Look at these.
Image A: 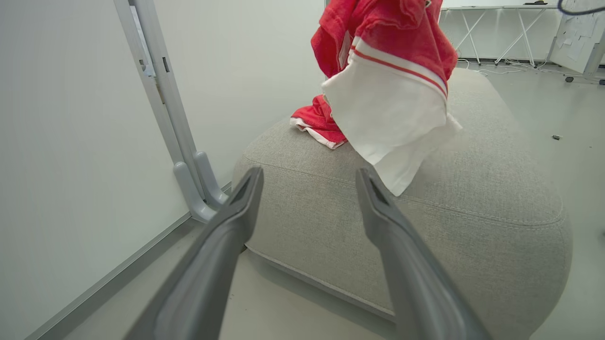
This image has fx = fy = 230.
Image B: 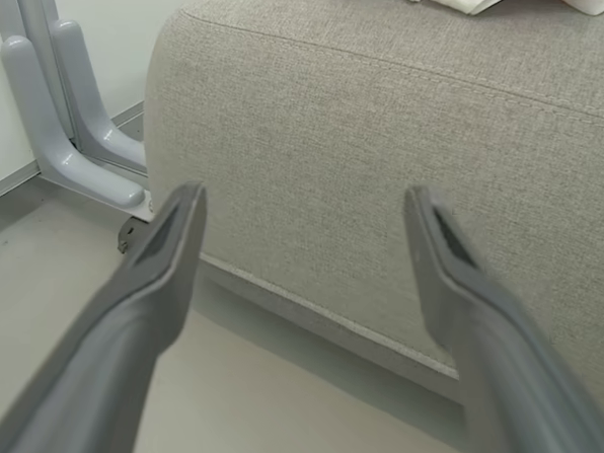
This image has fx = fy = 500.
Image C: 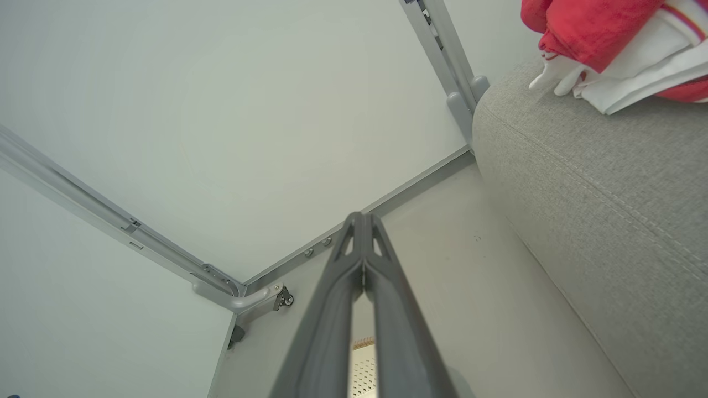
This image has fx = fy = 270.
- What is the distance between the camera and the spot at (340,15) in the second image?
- 12.6 inches
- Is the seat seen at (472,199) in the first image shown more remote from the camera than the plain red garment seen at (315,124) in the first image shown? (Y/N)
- N
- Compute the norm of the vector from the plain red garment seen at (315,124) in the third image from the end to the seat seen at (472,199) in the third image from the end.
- 10.1 inches
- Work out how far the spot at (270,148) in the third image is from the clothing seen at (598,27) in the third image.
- 25.7 inches
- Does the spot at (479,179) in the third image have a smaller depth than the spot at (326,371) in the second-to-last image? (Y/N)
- N
